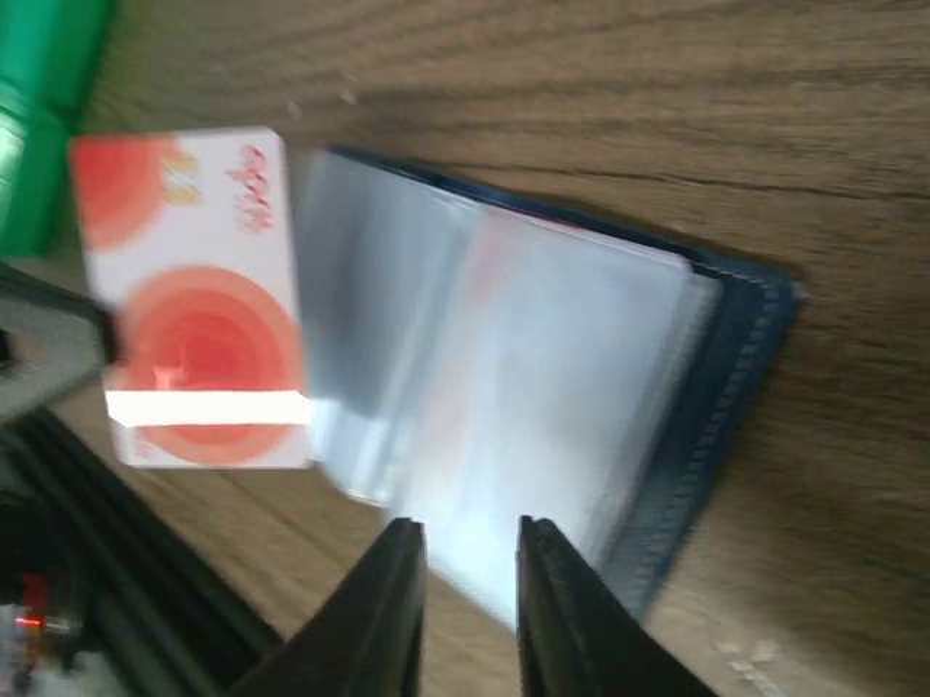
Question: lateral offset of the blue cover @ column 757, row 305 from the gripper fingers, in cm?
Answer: 5.7 to the right

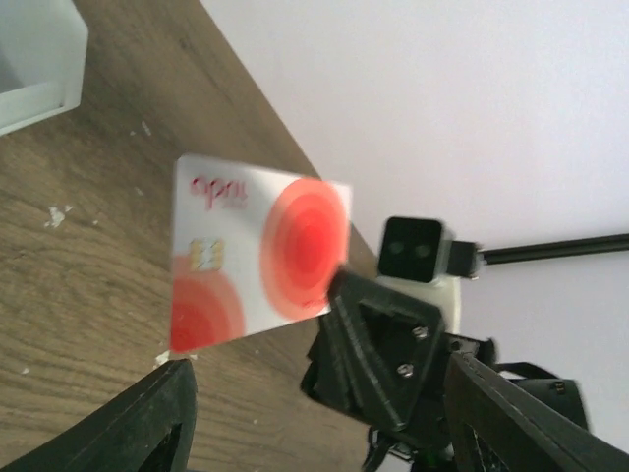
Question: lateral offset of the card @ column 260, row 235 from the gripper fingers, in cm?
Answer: 1.9 to the left

